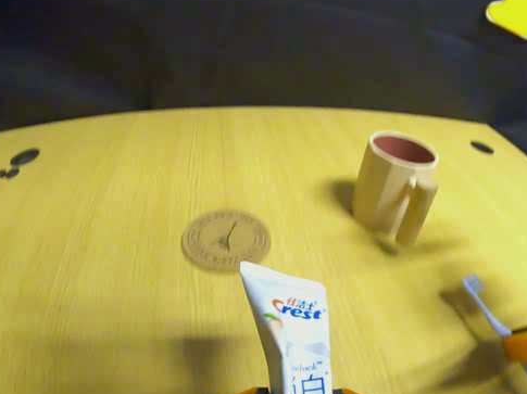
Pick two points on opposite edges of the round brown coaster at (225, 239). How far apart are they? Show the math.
Physical span ≈ 9.1 cm
Edge pixels: (182, 241), (271, 241)
Span in the image = 271 - 182 = 89 px
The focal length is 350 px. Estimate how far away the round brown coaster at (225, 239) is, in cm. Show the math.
Distance = focal length · physical span / span in the image = 350 · 9.1 / 89 = 35.8 cm
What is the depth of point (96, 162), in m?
0.413
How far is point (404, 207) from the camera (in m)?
0.362
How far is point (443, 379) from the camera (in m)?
0.249
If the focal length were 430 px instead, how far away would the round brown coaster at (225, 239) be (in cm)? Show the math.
Distance = focal length · physical span / span in the image = 430 · 9.1 / 89 = 44.0 cm
